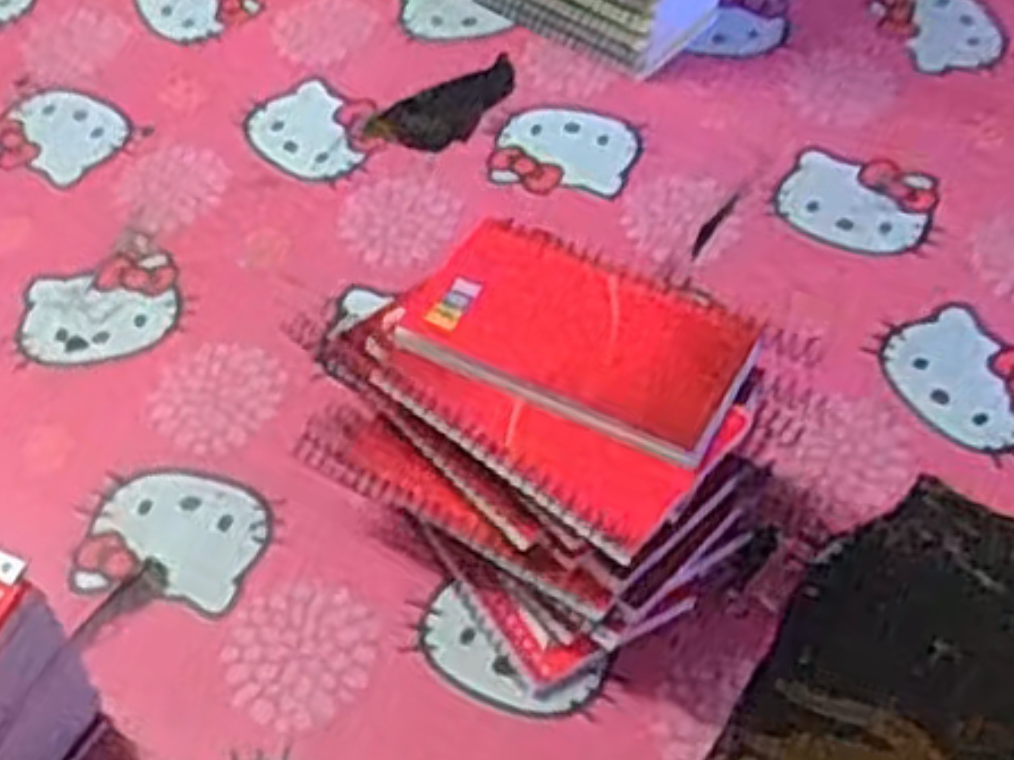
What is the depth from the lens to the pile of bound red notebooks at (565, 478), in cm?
64.4
